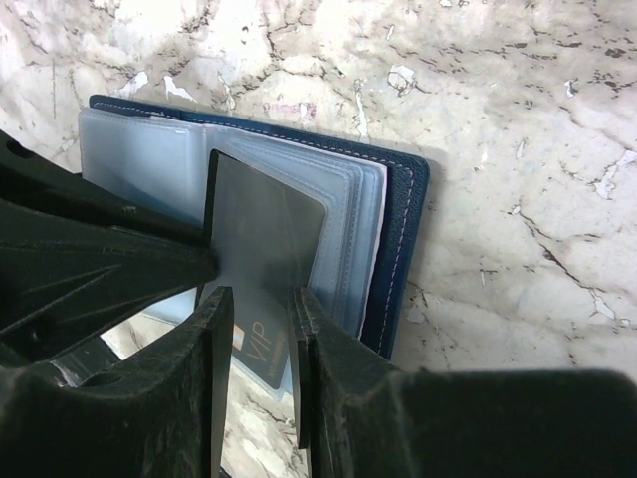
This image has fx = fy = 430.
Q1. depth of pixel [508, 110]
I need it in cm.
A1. 11.5 centimeters

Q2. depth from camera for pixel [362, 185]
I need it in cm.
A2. 13.1 centimeters

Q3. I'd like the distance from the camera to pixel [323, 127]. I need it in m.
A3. 0.144 meters

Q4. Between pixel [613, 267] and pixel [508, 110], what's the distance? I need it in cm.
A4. 4.7 centimeters

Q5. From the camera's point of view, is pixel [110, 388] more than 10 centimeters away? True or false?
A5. false

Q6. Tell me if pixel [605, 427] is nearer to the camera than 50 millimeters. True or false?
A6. true

